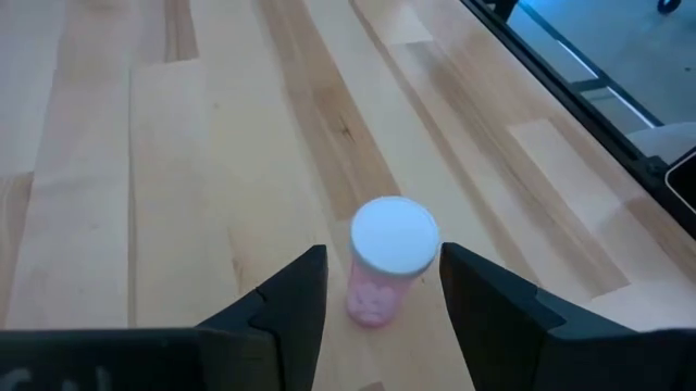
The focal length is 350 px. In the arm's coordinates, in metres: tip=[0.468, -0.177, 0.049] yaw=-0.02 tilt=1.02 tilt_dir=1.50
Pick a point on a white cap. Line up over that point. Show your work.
White cap: pixel (394, 235)
Going straight down, the gripper lands at: (384, 260)
Offset right in the picture ≈ 0.002 m
Offset up in the picture ≈ 0.004 m
Picture right, in the arm's axes = (cos(yaw), sin(yaw)) = (cos(-0.02), sin(-0.02)) = (1.000, -0.020)
Picture up, in the arm's axes = (-sin(yaw), cos(yaw)) = (0.020, 1.000)
Move = offset right × picture right + offset up × picture up = 0.002 × (1.000, -0.020) + 0.004 × (0.020, 1.000) = (0.002, 0.004) m
Target = tip + move = (0.468, -0.177) + (0.002, 0.004) = (0.470, -0.173) m
Distance to move = √(0.002² + 0.004²) = 0.004 m
Already lined up (within 0.02 m)? 0.004 < 0.02, so yes
